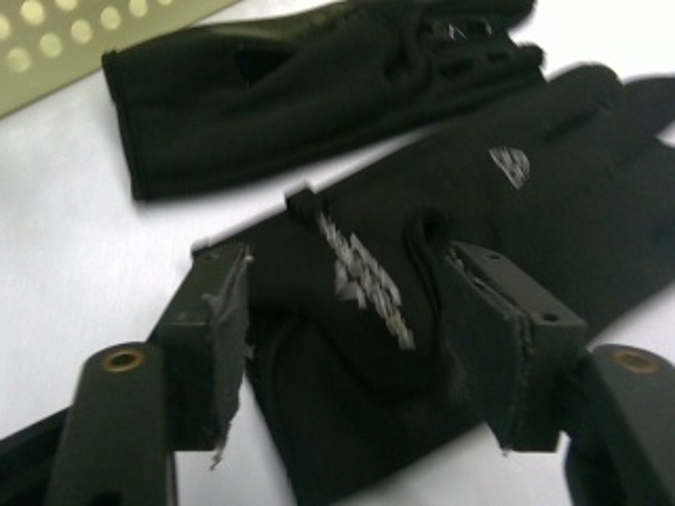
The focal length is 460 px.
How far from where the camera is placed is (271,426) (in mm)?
133

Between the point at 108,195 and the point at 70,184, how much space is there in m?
0.018

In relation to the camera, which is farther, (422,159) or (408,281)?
(422,159)

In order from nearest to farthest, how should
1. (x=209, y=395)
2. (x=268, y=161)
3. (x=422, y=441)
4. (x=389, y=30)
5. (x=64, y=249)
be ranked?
(x=209, y=395)
(x=422, y=441)
(x=64, y=249)
(x=268, y=161)
(x=389, y=30)

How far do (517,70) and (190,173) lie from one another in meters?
0.155

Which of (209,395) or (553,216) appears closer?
(209,395)

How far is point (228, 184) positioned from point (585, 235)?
132mm

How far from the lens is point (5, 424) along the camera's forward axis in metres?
0.131

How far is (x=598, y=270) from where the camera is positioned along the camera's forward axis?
0.522 feet

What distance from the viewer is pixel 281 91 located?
0.192 m

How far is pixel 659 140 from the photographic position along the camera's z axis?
0.634 feet

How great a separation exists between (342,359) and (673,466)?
9.1cm

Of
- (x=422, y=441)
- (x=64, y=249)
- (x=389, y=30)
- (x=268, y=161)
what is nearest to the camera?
(x=422, y=441)

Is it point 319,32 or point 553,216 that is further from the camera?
point 319,32

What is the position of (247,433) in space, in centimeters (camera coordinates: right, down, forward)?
(-2.7, 5.3, 13.4)

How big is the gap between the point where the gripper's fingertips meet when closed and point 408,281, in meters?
0.037

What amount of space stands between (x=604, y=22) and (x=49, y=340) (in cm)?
29.1

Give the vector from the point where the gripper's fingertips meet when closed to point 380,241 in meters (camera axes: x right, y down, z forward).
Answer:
(0.013, -0.012, 0.039)

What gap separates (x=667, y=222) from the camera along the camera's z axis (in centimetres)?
17.0

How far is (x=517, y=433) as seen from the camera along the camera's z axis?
0.077 metres

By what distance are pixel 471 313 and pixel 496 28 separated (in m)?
0.196

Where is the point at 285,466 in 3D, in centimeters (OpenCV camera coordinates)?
(-1.5, 6.1, 12.8)

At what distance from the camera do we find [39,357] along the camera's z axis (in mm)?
142

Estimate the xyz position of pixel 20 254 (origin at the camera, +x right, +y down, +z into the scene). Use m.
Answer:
(-0.117, 0.000, 0.161)

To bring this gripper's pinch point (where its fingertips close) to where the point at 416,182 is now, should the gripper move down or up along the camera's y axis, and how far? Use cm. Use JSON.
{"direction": "up", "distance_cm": 3.4}

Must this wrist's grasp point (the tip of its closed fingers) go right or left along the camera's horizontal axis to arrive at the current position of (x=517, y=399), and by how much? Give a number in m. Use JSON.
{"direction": "right", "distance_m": 0.028}

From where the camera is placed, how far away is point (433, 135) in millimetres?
185
